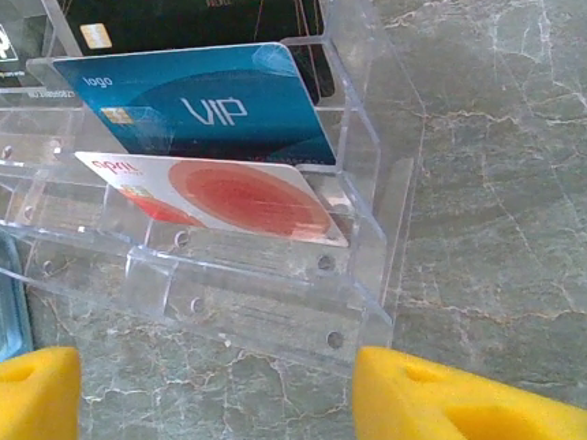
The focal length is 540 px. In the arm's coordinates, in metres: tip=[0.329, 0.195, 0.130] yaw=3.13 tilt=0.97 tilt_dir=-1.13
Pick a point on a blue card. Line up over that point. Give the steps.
Blue card: pixel (217, 101)
Spot straight below the gripper: (394, 379)
Gap right in the image ≈ -0.020 m
Gap up in the image ≈ 0.075 m
Image right, in the arm's axes = (cos(yaw), sin(yaw)) = (cos(3.13), sin(3.13)) = (-1.000, 0.012)
Image up, in the arm's axes = (-sin(yaw), cos(yaw)) = (-0.012, -1.000)
Move = gap right * image right + gap up * image up = -0.020 * (-1.000, 0.012) + 0.075 * (-0.012, -1.000) = (0.019, -0.075) m
Target = tip + move = (0.329, 0.195) + (0.019, -0.075) = (0.348, 0.120) m
Length of the move = sqrt(0.019^2 + (-0.075)^2) = 0.077 m
Lined up to begin with (within 0.02 m)? 0.077 >= 0.02, so no
